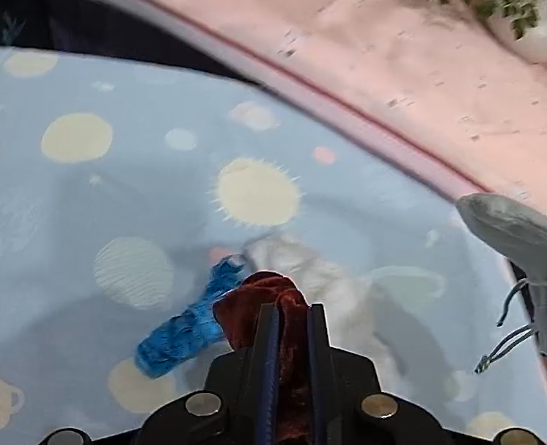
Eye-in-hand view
### Of the spot at (479, 154) and the spot at (142, 142), which is a longer way from the camera?
The spot at (479, 154).

### What's the spatial distance between the spot at (142, 142) and the spot at (479, 154)? Measure in cm.
29.0 cm.

### Is the distance from the camera to the spot at (494, 333) smaller than the distance from the camera to the spot at (141, 365)?
Nope.

### How far does the spot at (476, 55) lie from the point of view of this shot? Measure in cm.
55.0 cm.

### How much distance separates the camera from the spot at (434, 122)? Measure in cm.
37.7 cm.

